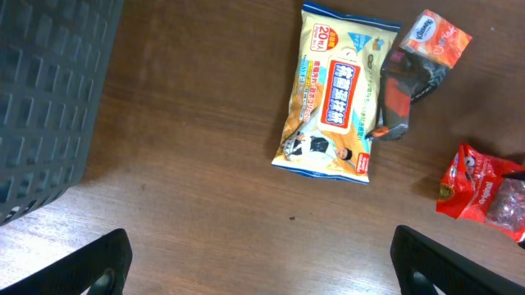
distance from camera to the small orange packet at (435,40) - 14.1 inches.
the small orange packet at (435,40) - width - 2.9 inches.
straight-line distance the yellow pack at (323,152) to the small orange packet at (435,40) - 8.5 inches.
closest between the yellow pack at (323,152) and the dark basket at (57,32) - The dark basket.
